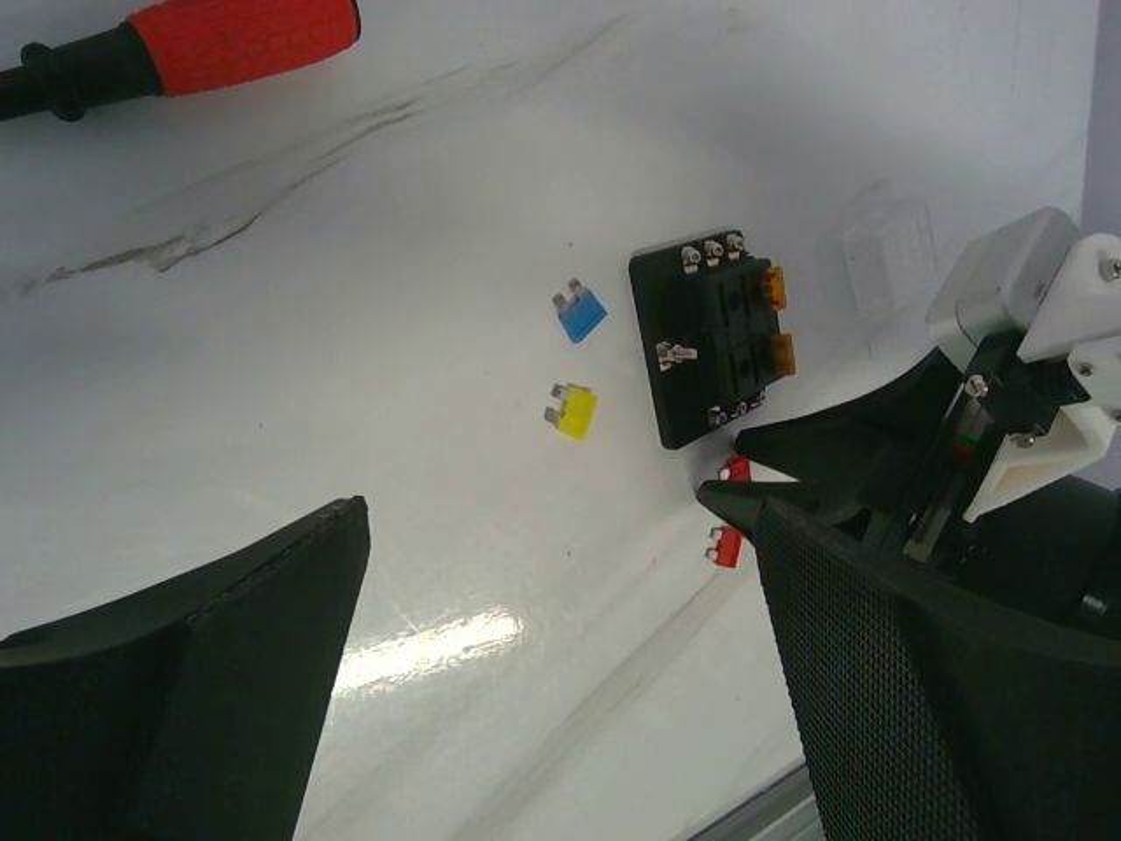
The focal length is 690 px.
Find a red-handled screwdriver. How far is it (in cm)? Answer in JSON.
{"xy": [181, 48], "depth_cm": 16.4}
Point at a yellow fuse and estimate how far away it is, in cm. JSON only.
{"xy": [573, 416], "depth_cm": 26.8}
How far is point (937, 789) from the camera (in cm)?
7.5
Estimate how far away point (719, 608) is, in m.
0.34
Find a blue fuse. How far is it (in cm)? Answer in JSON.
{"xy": [582, 310], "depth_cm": 26.7}
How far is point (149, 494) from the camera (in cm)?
18.5
